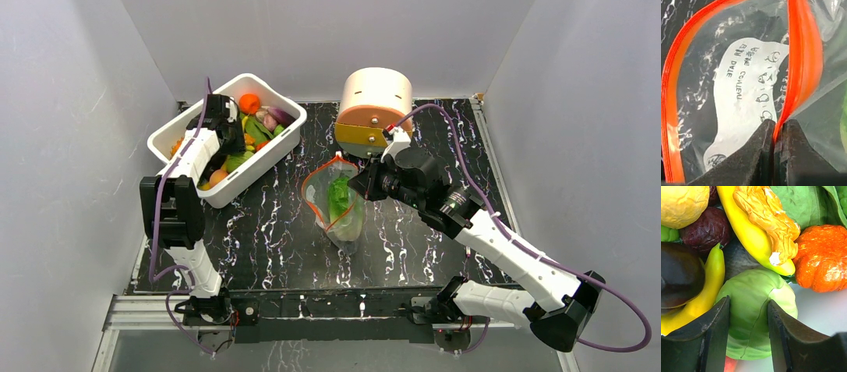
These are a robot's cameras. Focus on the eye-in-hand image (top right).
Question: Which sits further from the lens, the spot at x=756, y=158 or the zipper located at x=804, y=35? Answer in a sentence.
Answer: Of the zipper located at x=804, y=35 and the spot at x=756, y=158, the one farther from the camera is the zipper located at x=804, y=35.

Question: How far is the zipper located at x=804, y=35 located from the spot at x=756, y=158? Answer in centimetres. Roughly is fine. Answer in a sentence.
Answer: The distance separating the zipper located at x=804, y=35 and the spot at x=756, y=158 is roughly 6 cm.

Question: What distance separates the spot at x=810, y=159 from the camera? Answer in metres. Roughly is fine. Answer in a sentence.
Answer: Seen from the camera, the spot at x=810, y=159 lies at a depth of 0.10 m.

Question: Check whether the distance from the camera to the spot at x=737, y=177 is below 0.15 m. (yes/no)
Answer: Yes.

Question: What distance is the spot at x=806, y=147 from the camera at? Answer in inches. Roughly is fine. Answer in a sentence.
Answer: From the lens, the spot at x=806, y=147 is about 4 in away.

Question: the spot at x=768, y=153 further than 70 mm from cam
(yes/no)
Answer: Yes.

